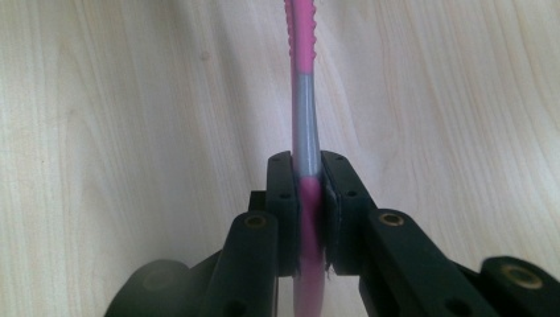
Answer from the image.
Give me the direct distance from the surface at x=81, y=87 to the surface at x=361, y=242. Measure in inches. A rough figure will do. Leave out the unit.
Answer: 7
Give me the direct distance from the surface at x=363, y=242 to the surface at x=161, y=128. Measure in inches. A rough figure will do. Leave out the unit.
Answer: 5
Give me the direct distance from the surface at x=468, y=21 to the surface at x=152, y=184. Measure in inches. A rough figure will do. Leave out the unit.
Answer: 9
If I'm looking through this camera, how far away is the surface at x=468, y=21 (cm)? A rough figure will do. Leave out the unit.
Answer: 20
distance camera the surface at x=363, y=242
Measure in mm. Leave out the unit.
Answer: 75
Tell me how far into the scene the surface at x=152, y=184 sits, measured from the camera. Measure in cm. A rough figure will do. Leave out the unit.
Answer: 17
